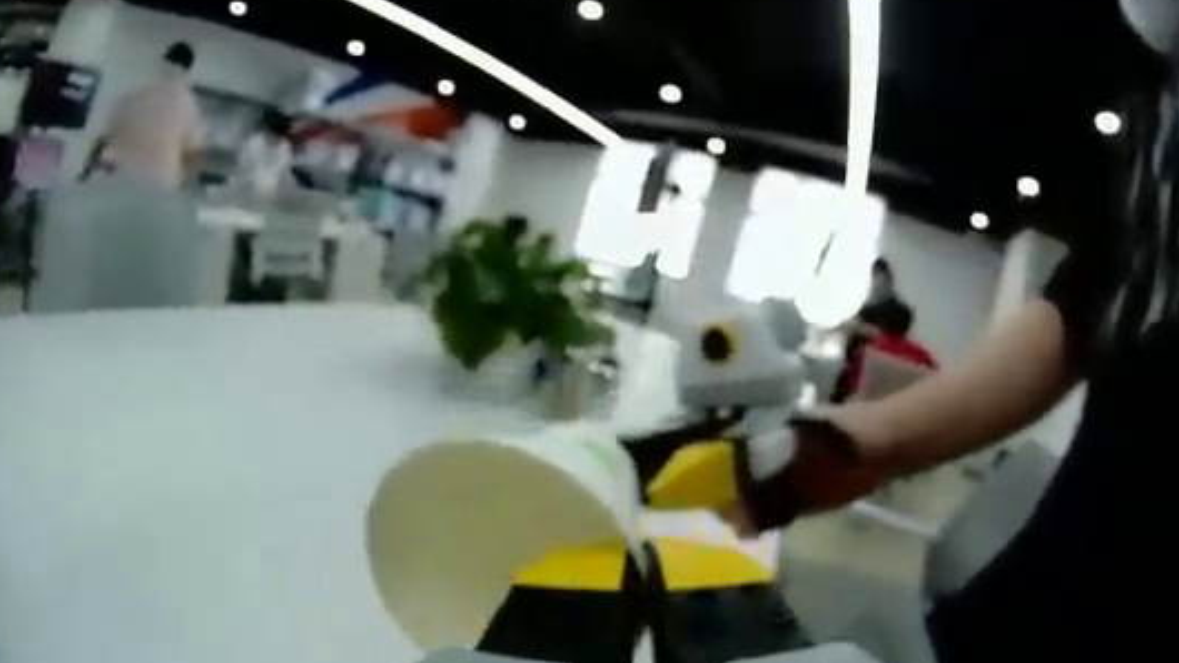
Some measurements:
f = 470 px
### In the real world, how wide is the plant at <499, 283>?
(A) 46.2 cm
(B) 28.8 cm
(B)

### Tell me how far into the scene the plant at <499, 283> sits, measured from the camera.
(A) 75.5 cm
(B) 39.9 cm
(A)

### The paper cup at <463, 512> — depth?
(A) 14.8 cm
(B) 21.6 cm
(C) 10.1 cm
(C)

